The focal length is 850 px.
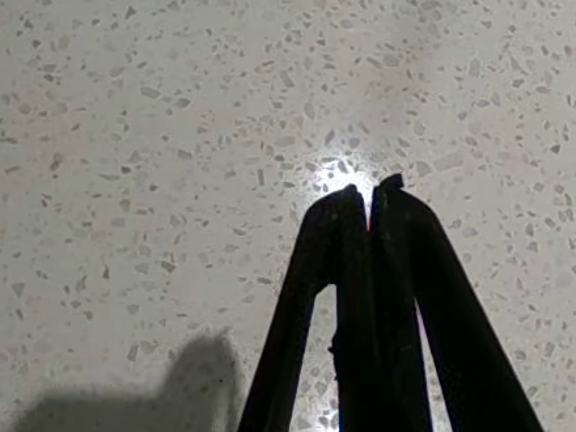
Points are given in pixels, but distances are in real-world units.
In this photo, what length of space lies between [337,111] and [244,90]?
0.114 feet

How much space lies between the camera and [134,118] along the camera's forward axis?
30.4 centimetres

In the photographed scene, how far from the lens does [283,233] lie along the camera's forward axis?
294 mm

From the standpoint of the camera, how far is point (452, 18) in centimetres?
32.3

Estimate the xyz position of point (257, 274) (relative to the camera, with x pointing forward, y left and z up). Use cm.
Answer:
(29.0, 1.1, -2.0)

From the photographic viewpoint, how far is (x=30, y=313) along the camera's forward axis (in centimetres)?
28.1

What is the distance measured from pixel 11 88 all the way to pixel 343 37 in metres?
0.123

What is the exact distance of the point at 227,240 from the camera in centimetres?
29.3

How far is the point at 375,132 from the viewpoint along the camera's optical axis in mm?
308

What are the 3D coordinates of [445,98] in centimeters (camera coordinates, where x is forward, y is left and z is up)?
(31.3, -5.8, 4.3)

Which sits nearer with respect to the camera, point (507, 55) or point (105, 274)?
point (105, 274)

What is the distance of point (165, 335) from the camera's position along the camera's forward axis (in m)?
0.281

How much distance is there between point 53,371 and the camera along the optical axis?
0.904ft

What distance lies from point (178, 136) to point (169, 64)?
2.9 centimetres

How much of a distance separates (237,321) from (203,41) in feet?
0.346

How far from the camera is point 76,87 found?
307 mm

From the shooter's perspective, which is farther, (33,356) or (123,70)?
(123,70)

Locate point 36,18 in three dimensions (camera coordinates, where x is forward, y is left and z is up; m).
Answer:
(0.314, 0.093, 0.072)

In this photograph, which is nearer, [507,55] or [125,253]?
[125,253]

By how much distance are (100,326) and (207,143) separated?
2.94 inches
